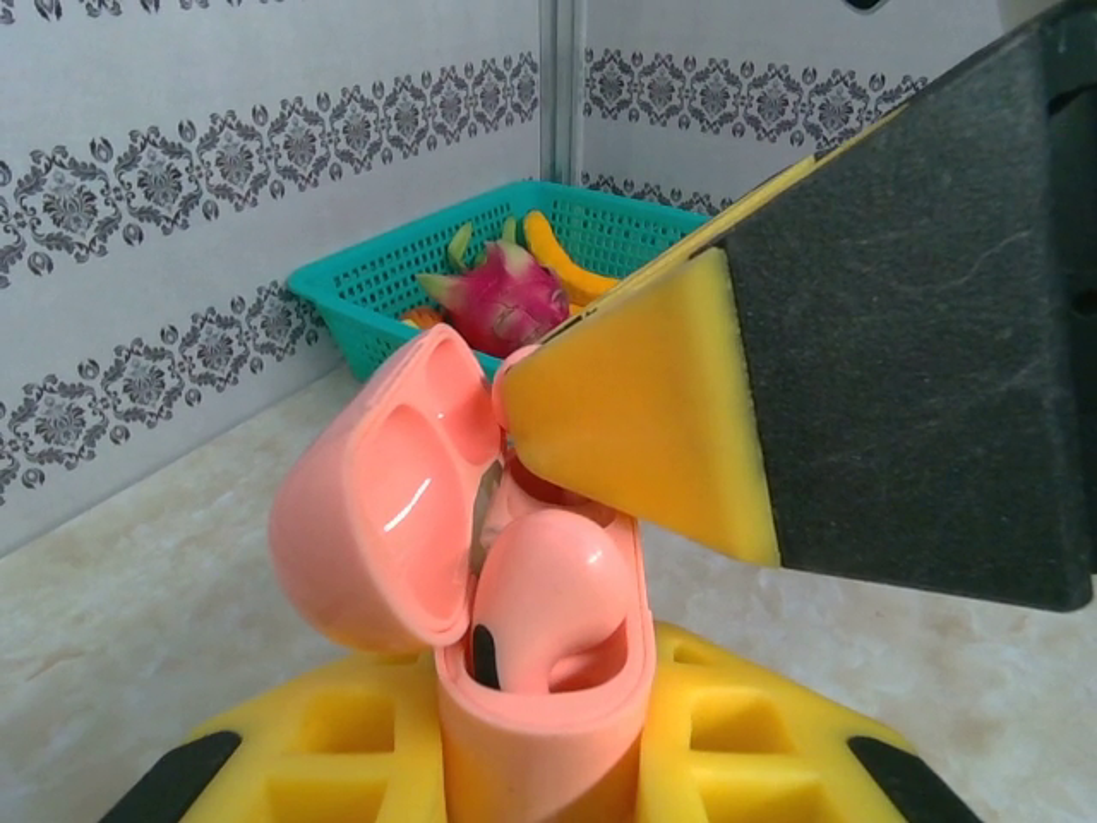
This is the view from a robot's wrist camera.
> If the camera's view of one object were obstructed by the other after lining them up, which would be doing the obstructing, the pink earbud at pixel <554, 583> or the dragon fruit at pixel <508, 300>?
the pink earbud
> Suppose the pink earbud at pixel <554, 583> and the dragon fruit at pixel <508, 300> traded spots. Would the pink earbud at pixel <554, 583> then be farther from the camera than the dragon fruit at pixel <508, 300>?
yes
